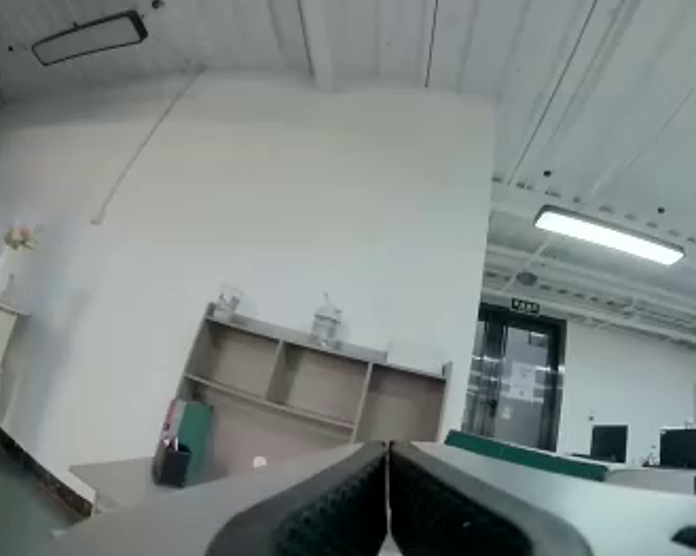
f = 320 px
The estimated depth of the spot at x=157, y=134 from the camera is one hundred seventy-seven centimetres.
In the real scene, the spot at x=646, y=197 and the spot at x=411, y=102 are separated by one hundred ninety-four centimetres, point to point.
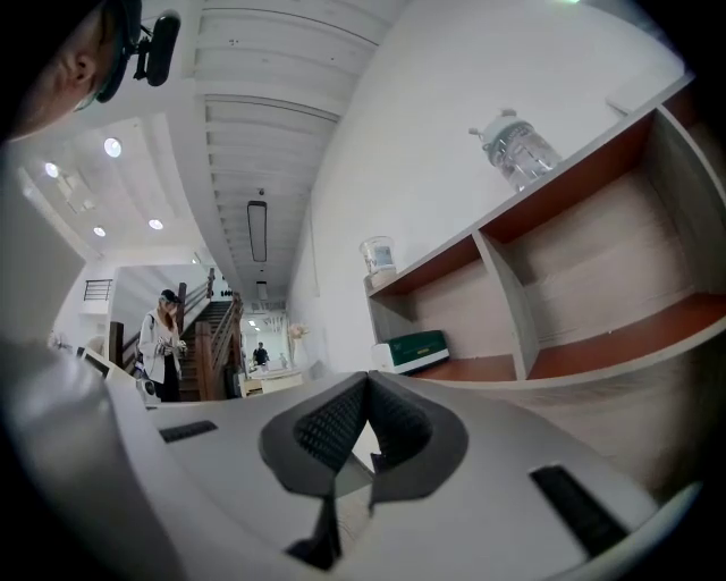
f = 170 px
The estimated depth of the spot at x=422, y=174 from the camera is forty-four centimetres.
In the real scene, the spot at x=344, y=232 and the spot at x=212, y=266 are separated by six hundred eighty-one centimetres, point to point.
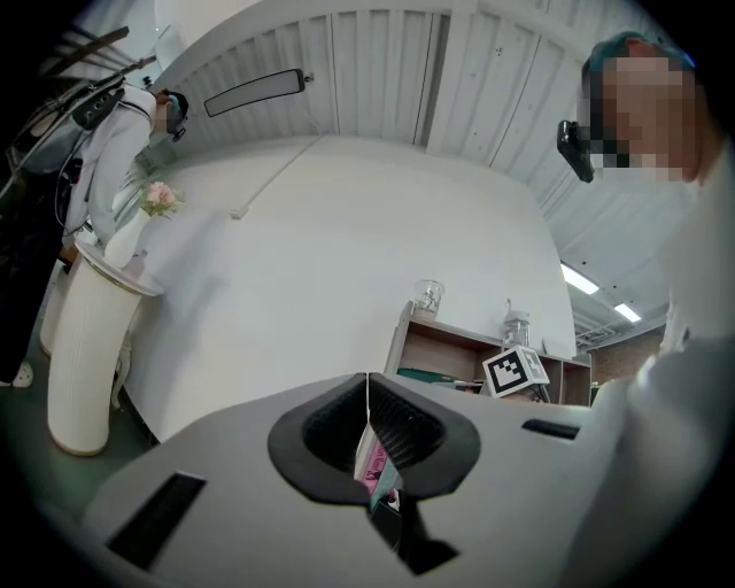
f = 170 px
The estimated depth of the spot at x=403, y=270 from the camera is sixty-nine centimetres.
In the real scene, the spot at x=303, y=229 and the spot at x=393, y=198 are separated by fifty-one centimetres, point to point.
